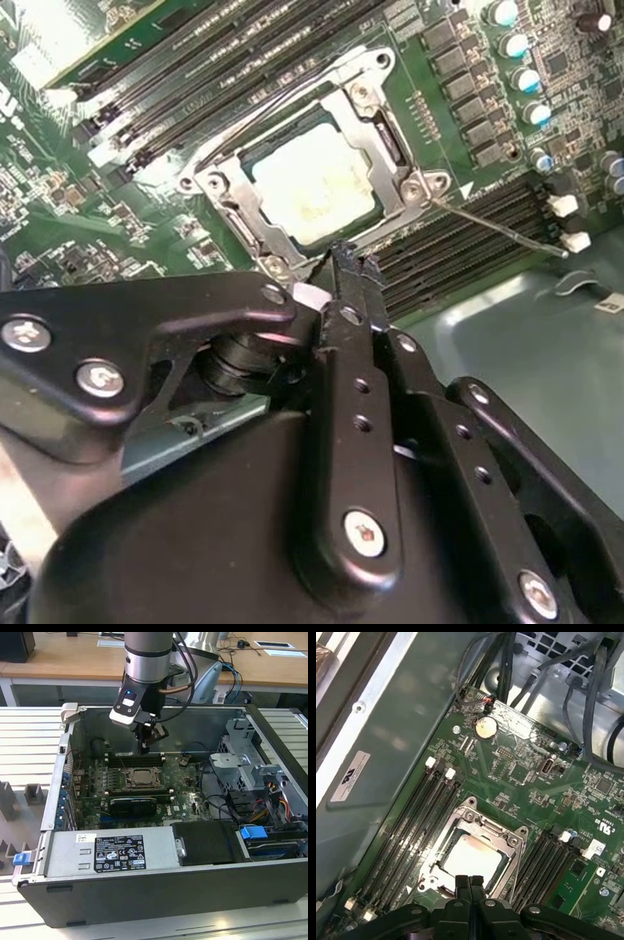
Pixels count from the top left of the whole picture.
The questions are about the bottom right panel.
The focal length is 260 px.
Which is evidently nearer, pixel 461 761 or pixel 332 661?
pixel 461 761

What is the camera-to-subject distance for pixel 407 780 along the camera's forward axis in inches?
9.44

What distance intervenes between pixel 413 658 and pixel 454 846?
16.2 cm

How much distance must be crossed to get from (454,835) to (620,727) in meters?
0.188

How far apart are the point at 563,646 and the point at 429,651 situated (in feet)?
0.492

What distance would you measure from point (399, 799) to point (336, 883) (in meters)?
0.092

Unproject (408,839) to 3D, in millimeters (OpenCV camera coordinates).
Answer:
(-58, 51, 237)

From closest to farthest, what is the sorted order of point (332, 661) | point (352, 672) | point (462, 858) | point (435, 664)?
point (352, 672) → point (435, 664) → point (462, 858) → point (332, 661)

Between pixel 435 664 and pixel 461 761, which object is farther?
pixel 461 761

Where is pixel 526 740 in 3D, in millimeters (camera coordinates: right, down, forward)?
(53, -43, 244)

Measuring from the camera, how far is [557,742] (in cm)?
24.5

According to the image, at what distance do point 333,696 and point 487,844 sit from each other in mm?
179

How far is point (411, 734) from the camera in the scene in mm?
189

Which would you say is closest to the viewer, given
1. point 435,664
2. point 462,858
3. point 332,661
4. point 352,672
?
point 352,672

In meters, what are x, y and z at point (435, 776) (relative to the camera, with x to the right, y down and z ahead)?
(-0.032, -0.008, 0.233)

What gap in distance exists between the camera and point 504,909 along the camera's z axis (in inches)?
4.24

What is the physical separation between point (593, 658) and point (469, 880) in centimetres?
18.0

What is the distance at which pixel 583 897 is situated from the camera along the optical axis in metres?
0.241

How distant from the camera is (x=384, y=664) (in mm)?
93

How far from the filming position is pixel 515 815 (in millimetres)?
242

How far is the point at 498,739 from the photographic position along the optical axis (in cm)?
24.3

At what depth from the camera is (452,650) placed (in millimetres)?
173

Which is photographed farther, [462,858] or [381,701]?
[462,858]
